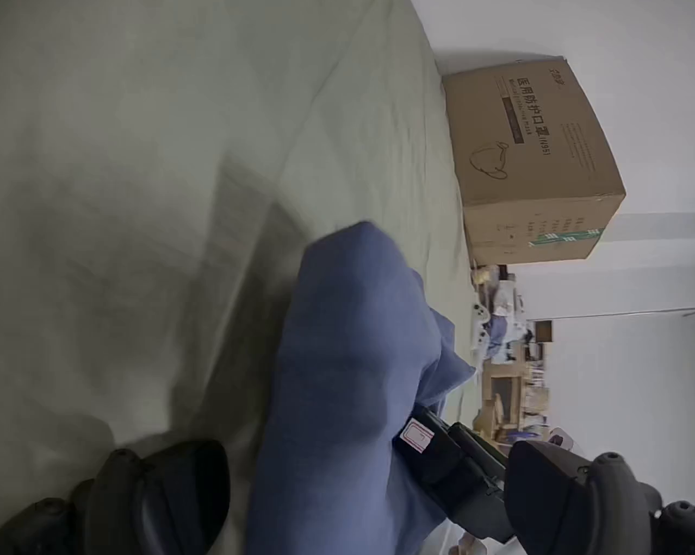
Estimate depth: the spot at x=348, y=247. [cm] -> 10.0
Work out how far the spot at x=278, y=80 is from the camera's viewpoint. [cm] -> 12.8
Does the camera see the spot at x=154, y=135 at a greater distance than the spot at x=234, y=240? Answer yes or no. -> no
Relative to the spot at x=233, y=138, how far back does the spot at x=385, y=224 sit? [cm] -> 13.3
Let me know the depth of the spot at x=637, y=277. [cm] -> 227.7
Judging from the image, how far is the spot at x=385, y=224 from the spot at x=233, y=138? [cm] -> 15.2
